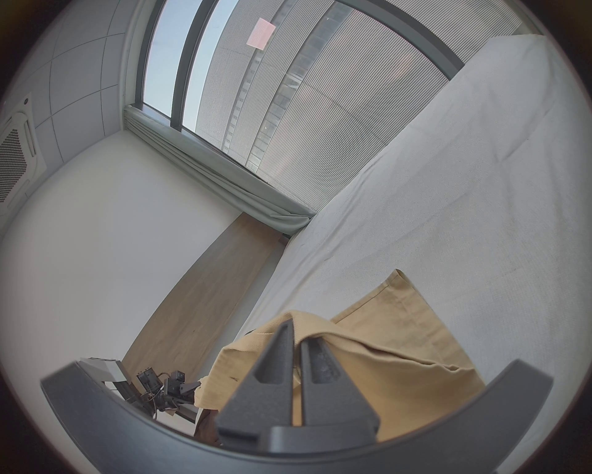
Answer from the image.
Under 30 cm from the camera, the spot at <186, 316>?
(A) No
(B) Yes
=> A
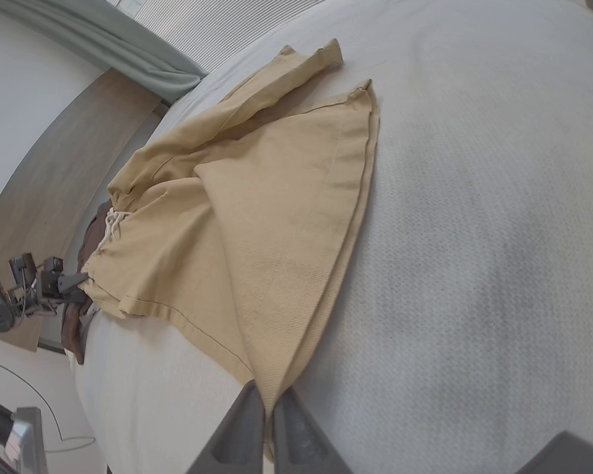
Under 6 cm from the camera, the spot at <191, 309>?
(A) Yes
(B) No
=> B
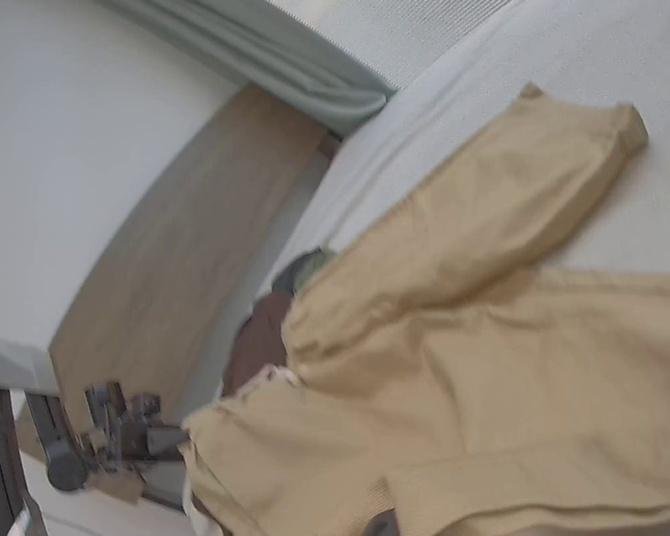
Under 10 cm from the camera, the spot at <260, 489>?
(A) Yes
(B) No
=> B
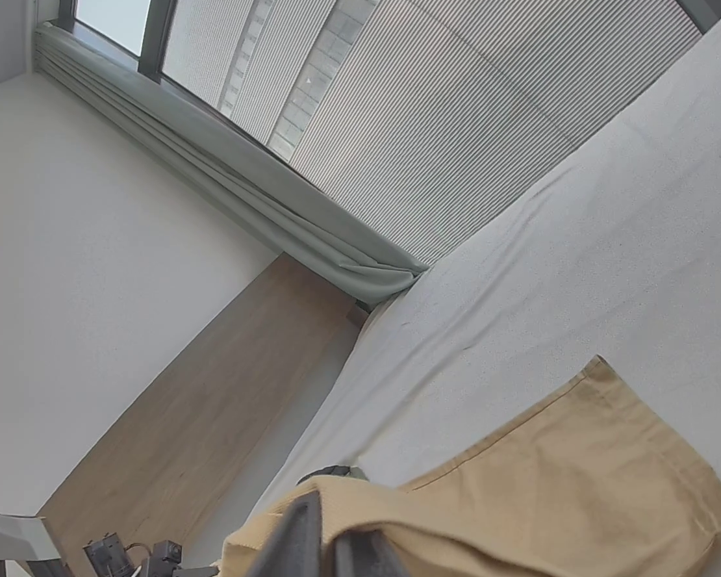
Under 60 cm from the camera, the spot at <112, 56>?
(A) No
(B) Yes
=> A
